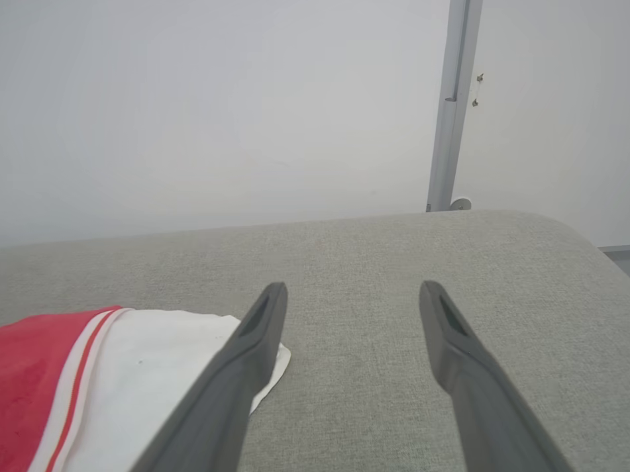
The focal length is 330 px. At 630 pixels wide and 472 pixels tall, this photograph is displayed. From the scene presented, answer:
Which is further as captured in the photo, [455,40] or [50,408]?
[455,40]

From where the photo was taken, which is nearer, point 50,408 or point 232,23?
point 50,408

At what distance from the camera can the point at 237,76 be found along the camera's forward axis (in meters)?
0.469

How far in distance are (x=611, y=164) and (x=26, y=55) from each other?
99.8 centimetres

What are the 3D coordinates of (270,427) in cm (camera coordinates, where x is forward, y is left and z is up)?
(21.1, 2.8, -12.2)

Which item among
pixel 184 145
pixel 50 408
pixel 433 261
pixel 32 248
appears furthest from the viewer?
pixel 184 145

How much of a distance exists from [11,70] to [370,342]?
1.908 ft

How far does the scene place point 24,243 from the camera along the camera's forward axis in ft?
1.961

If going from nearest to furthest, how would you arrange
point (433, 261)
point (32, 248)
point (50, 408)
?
point (50, 408), point (433, 261), point (32, 248)

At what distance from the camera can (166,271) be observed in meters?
0.350

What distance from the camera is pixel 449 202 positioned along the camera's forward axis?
626 mm

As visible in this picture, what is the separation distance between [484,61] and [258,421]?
0.580 meters

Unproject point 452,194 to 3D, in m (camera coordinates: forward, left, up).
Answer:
(0.628, -0.273, 0.081)

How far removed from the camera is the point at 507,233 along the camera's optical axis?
0.368 meters

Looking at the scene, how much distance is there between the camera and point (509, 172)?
604mm

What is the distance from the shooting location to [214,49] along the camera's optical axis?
450mm

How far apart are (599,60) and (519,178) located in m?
0.230

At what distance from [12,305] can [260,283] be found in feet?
0.798

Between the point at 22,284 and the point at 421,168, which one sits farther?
the point at 421,168

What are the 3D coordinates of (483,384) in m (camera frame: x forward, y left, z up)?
(0.066, -0.036, -0.032)

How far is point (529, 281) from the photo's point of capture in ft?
0.973

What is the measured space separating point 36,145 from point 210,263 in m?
0.382

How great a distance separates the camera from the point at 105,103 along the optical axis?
48.3 centimetres
